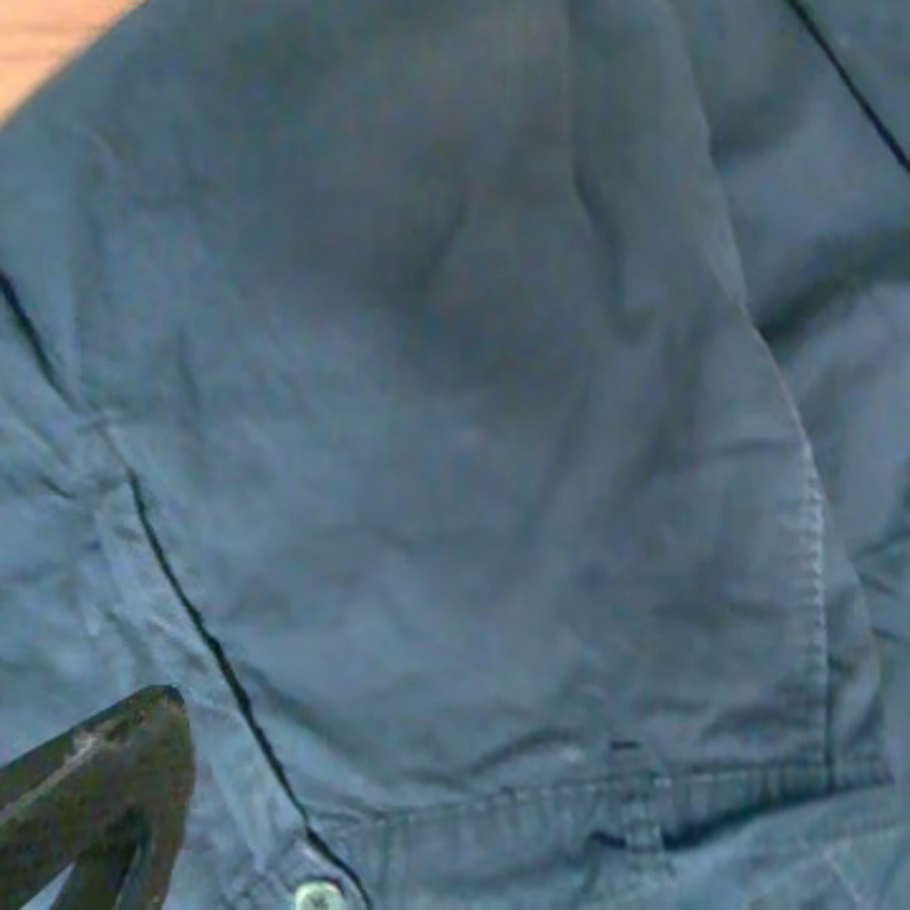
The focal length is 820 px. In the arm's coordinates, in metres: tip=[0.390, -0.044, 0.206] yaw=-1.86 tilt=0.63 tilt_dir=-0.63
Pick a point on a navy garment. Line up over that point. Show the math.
Navy garment: at (562, 390)
Where the gripper would land: (432, 639)
Offset right in the picture ≈ 0.043 m
Offset up in the picture ≈ 0.090 m
Picture right, in the arm's axes = (cos(yaw), sin(yaw)) = (cos(-1.86), sin(-1.86)) = (-0.285, -0.958)
Picture up, in the arm's axes = (-sin(yaw), cos(yaw)) = (0.958, -0.285)
Move = offset right × picture right + offset up × picture up = 0.043 × (-0.285, -0.958) + 0.090 × (0.958, -0.285) = (0.074, -0.067) m
New position = tip + move = (0.390, -0.044) + (0.074, -0.067) = (0.464, -0.111) m
Distance to move = √(0.074² + (-0.067)²) = 0.100 m
Lined up already (within 0.02 m)? 0.100 ≥ 0.02, so no
